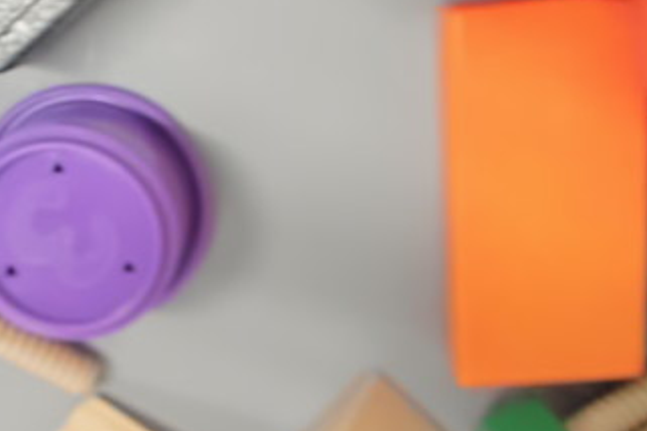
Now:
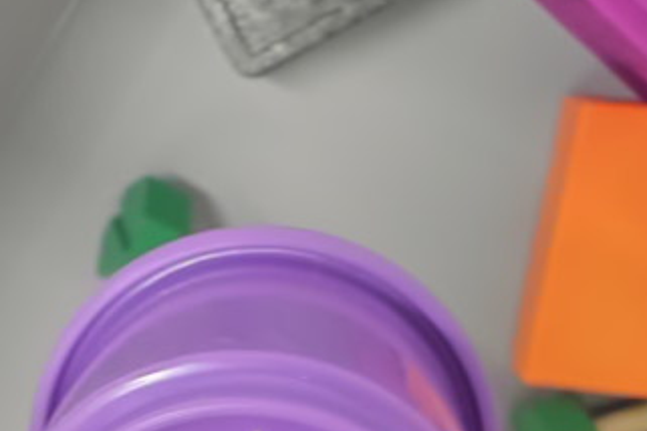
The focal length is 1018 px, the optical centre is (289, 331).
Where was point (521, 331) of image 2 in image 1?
[449, 322]
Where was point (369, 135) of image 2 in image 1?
[196, 115]
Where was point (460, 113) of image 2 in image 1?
[304, 61]
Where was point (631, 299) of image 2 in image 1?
[575, 254]
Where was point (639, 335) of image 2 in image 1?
[598, 299]
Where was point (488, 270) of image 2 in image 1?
[392, 253]
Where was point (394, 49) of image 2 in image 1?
out of view
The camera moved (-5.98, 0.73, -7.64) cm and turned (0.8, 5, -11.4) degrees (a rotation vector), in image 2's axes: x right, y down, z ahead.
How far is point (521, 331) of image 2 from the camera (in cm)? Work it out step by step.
Match in image 1: (449, 322)
Lens distortion: small
With the camera's turn undone = (449, 322) rotated by (-0.8, -5, 11.4) degrees = (357, 359)
Disparity in x = 357 - 521 = -164 px
Pixels from centre = 357 - 289 = 68 px
Depth = (focal length * move right - pixels from centre * move ahead) / disparity = (1018 * (-5.98) - 68 * (-7.64)) / (-164) = (-6087.64 - (-519.52)) / (-164) = -5568.12 / (-164) = 34.0 cm
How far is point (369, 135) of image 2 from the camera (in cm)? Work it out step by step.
Match in image 1: (196, 115)
Lens distortion: small
With the camera's turn undone = (196, 115) rotated by (-0.8, -5, 11.4) degrees = (150, 105)
Disparity in x = 150 - 369 = -219 px
Pixels from centre = 150 - 289 = -139 px
Depth = (focal length * move right - pixels from centre * move ahead) / disparity = (1018 * (-5.98) - (-139) * (-7.64)) / (-219) = (-6087.64 - 1061.96) / (-219) = -7149.6 / (-219) = 32.6 cm
